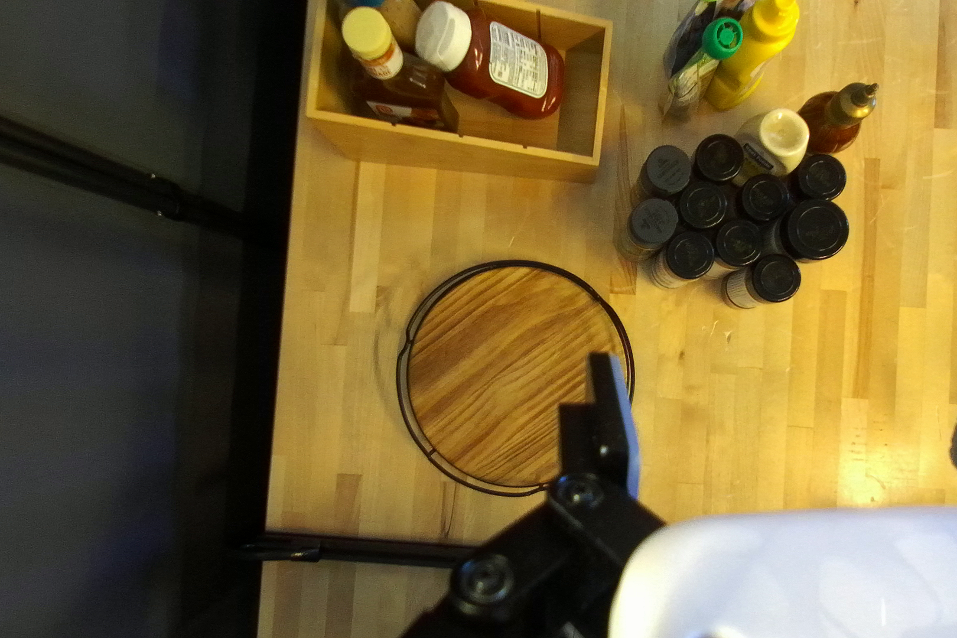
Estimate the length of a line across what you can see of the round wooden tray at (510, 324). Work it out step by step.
Actual size ~ 24.6 cm
Opposite edges: (427, 456), (585, 283)
Size in pixels = sqrt((585 - 427)**2 + (456 - 283)**2) = 234 px
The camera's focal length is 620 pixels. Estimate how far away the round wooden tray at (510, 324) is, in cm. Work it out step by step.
Depth = focal length * actual size / size in pixels = 620 * 24.6 / 234 = 65.2 cm
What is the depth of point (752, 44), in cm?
55.1
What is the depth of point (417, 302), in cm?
67.6
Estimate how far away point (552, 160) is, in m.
0.61
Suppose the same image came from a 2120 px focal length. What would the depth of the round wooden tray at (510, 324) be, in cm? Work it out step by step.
Depth = focal length * actual size / size in pixels = 2120 * 24.6 / 234 = 222.9 cm
